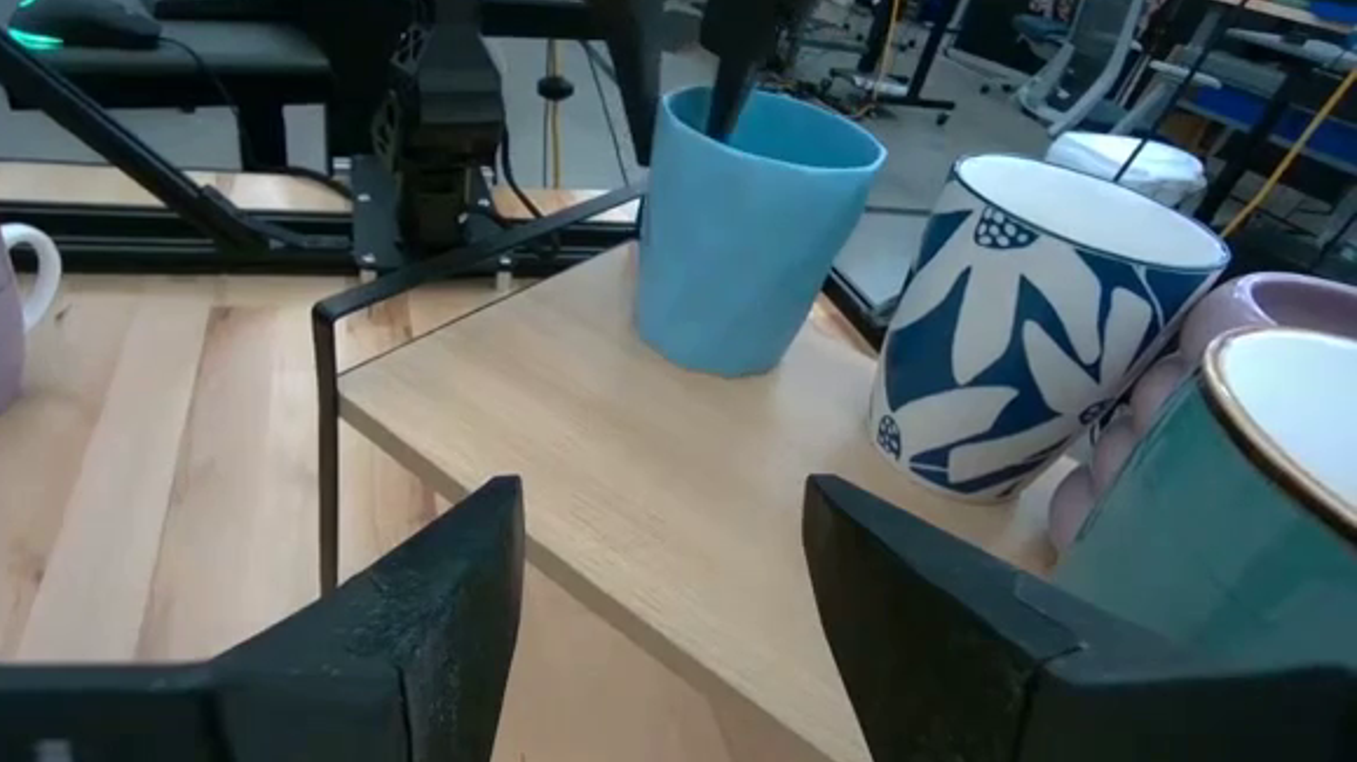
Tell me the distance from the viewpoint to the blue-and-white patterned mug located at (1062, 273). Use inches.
From the viewpoint of this photo, the blue-and-white patterned mug located at (1062, 273) is 8.8 in away.
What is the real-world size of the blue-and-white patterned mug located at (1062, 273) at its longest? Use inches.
The longest visible dimension of the blue-and-white patterned mug located at (1062, 273) is 4.8 in.
